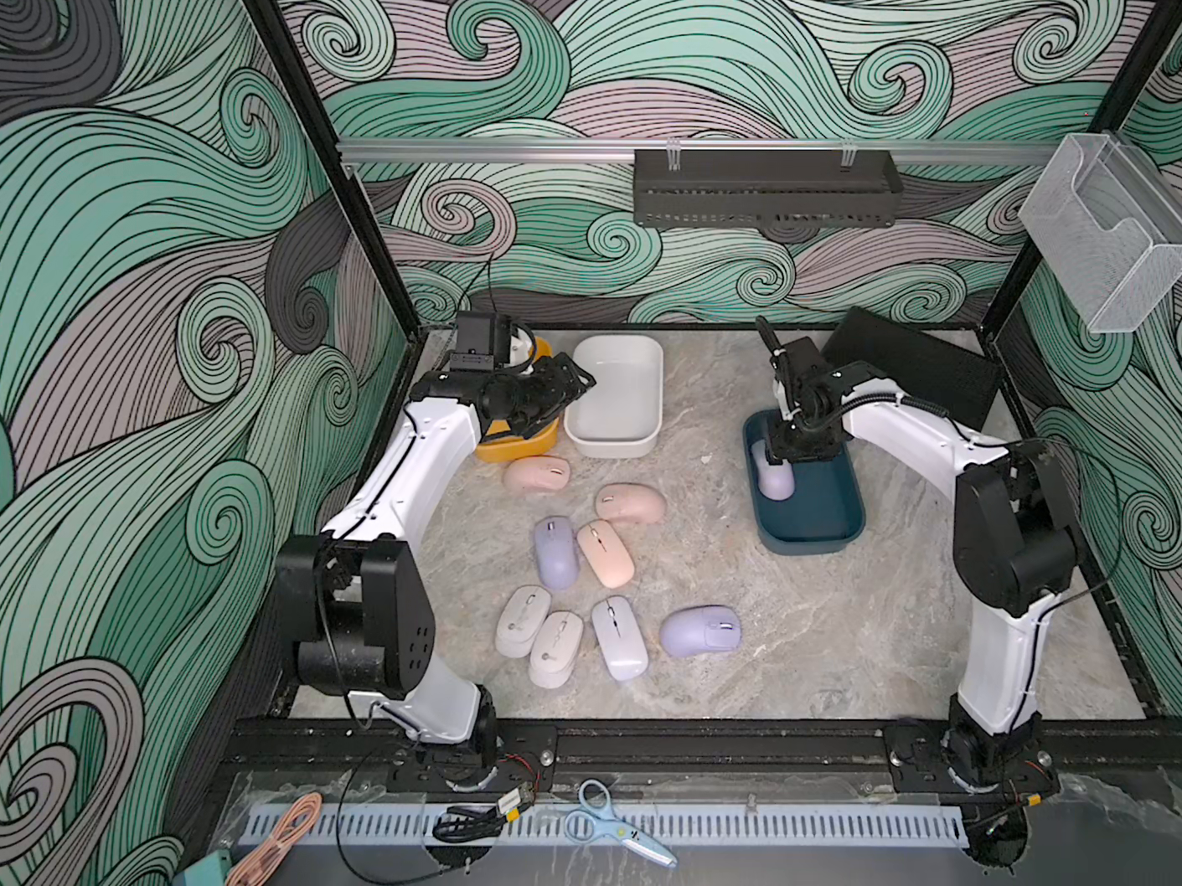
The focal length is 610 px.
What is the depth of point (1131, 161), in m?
0.868
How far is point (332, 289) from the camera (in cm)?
100.7
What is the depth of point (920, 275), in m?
1.196
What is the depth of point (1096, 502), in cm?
97.4
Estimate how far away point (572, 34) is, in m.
0.862
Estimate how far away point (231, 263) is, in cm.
78.3
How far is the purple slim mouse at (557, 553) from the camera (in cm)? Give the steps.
Actual size ≈ 10.5 cm
Endpoints: (557, 517), (557, 589)
Apparent size = 589 - 517 = 72 px
Distance = focal length · actual size / apparent size = 610 · 10.5 / 72 = 89.0 cm
